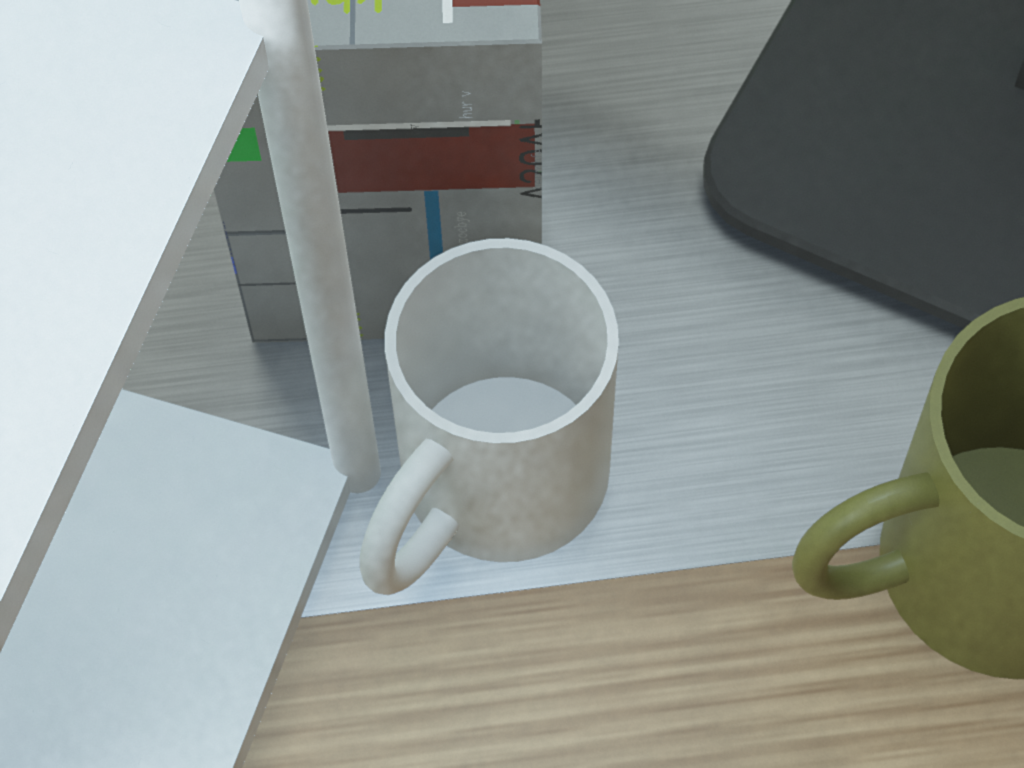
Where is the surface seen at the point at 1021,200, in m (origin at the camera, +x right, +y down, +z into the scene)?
(0.167, -0.060, 0.689)

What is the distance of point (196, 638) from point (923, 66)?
1.022ft

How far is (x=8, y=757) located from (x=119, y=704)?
34 millimetres

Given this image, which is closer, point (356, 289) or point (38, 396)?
point (38, 396)

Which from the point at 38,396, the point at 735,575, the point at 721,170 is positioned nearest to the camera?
the point at 38,396

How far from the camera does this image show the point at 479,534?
625 millimetres

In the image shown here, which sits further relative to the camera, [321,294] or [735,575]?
[735,575]

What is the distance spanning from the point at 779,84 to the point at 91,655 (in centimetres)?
29.6

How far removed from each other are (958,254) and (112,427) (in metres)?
0.276

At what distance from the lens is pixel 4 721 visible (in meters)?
0.608

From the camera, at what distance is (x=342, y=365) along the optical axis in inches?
22.84

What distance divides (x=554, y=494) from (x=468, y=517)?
0.092 ft

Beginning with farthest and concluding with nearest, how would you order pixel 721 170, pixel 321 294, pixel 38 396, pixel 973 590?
pixel 721 170
pixel 973 590
pixel 321 294
pixel 38 396

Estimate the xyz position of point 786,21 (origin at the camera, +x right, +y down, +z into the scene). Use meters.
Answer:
(0.095, -0.125, 0.724)

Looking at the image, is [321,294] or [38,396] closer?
[38,396]

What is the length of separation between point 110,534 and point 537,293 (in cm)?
14.9

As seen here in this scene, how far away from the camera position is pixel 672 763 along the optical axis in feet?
2.008

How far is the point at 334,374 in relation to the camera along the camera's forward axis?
22.99 inches

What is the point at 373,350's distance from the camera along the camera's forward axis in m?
0.677

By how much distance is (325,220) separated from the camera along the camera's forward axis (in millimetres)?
516

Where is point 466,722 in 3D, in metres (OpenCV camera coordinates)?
(-0.013, 0.100, 0.618)

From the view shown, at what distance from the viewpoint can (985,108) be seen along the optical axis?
0.706 meters

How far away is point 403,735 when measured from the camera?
2.024 feet
